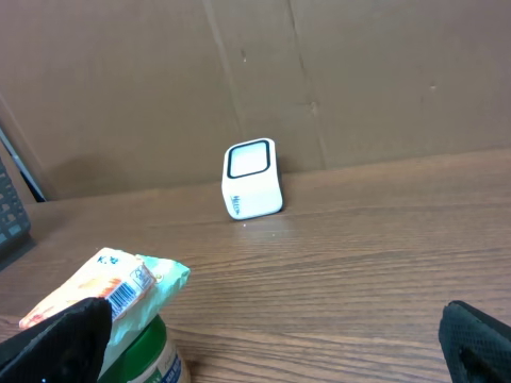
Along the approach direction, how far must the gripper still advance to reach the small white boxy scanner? about 41.4 centimetres
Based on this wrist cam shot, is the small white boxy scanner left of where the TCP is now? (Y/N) Y
